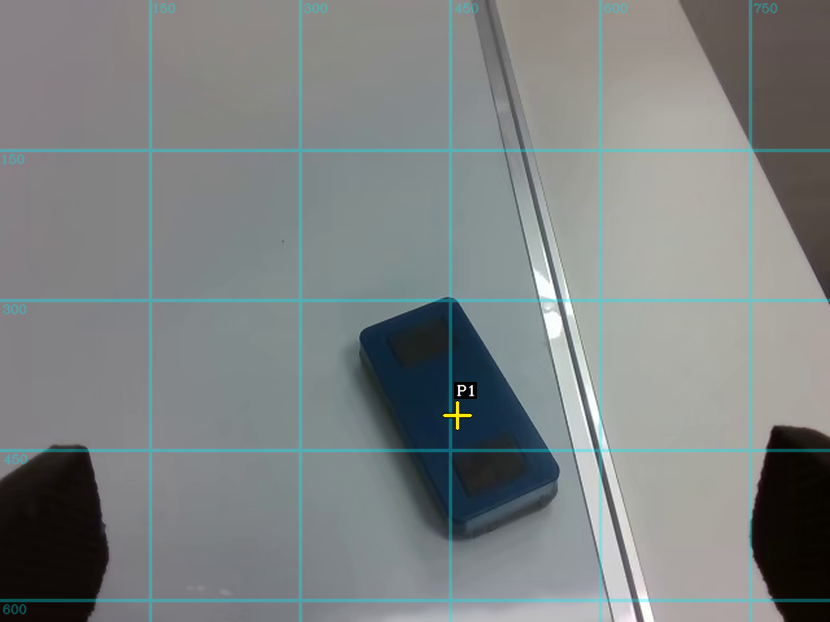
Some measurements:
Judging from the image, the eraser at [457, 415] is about 4.4 in long.
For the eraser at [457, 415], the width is 2.2 in.
